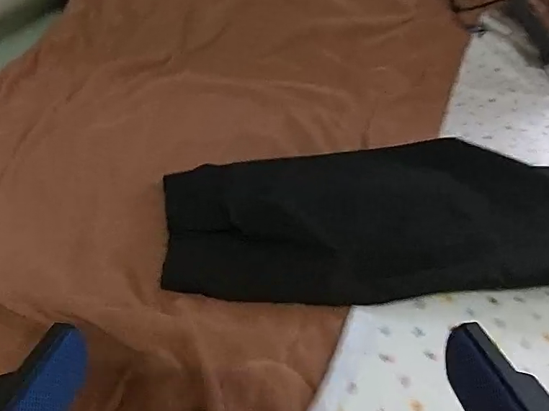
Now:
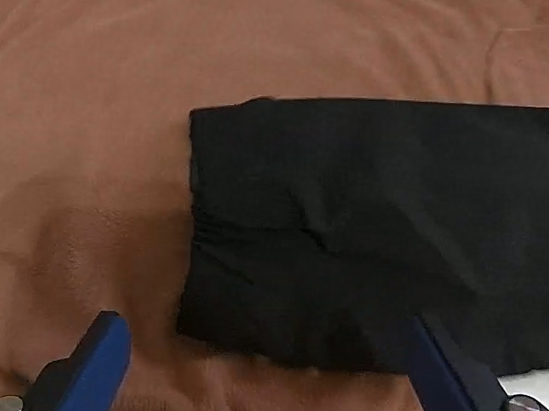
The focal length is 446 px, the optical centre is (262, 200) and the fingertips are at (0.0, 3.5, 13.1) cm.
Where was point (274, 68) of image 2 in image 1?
[215, 147]
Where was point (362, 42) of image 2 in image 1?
[273, 125]
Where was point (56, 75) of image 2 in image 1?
[74, 161]
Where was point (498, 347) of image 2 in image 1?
[364, 286]
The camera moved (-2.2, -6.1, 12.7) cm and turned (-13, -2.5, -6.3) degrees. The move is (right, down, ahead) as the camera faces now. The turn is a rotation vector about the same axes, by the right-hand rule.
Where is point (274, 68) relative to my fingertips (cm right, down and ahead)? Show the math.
In image 1: (215, 147)
Lens distortion: too large to triangulate
Depth by eye: about 23.2 cm
Right of the camera: about 0.6 cm
Down from the camera: about -7.1 cm
Offset = (right, down, depth) - fingertips = (0.6, -7.1, 23.2) - (0.0, 3.5, 13.1) = (0.6, -10.6, 10.1) cm
Between the fingers? no
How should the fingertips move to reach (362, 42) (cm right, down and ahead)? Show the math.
In image 1: (273, 125)
Lens distortion: too large to triangulate
Depth by eye: about 25.4 cm
Right of the camera: about 6.0 cm
Down from the camera: about -9.6 cm
Offset = (right, down, depth) - fingertips = (6.0, -9.6, 25.4) - (0.0, 3.5, 13.1) = (6.0, -13.1, 12.3) cm
Between the fingers? no
